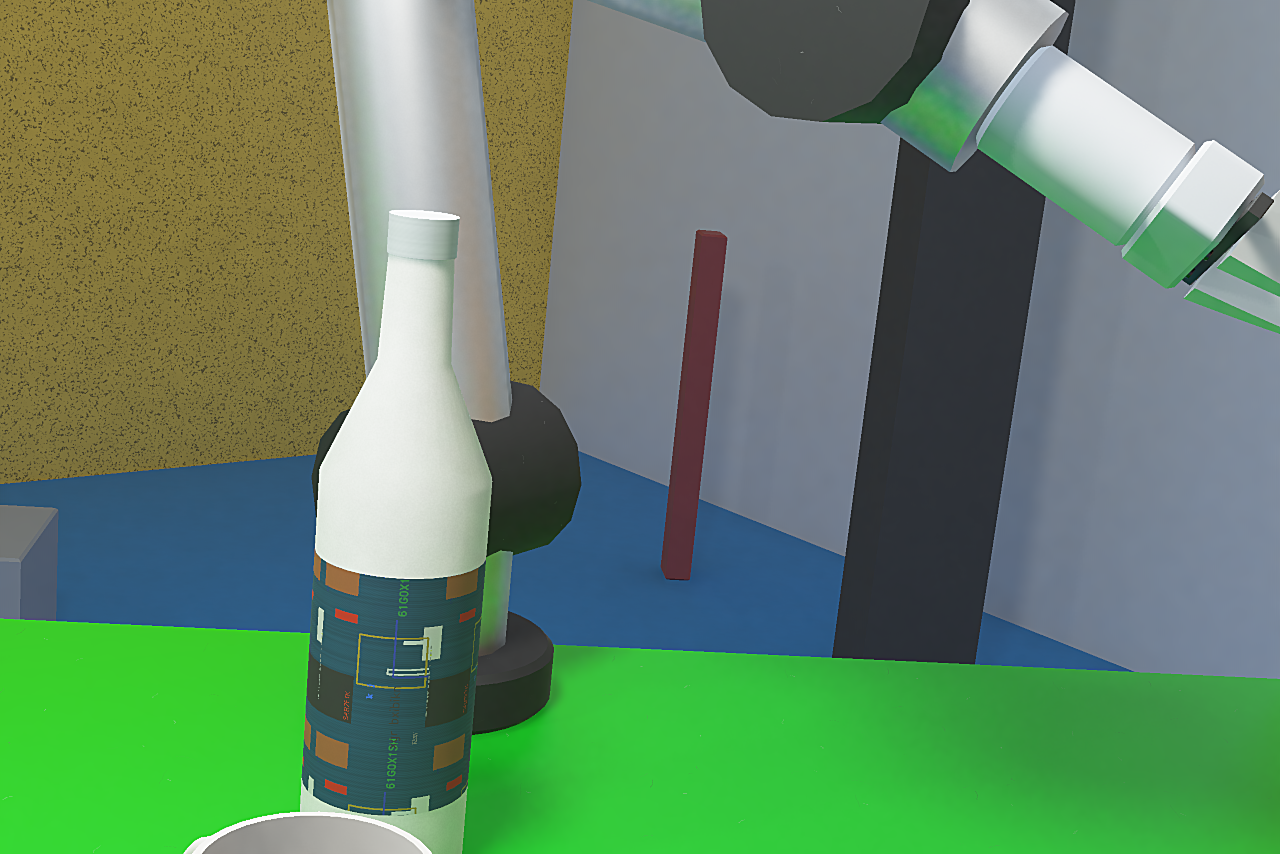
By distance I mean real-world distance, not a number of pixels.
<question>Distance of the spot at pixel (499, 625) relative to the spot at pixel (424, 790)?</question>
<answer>0.7 ft</answer>
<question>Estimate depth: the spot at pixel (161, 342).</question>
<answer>12.2 ft</answer>
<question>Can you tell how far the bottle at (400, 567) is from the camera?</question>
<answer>2.4 ft</answer>
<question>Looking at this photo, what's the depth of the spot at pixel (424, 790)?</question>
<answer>2.5 ft</answer>
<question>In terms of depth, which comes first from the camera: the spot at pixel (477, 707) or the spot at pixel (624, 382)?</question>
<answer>The spot at pixel (477, 707)</answer>
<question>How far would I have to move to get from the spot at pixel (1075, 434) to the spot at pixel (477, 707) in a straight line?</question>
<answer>7.9 ft</answer>
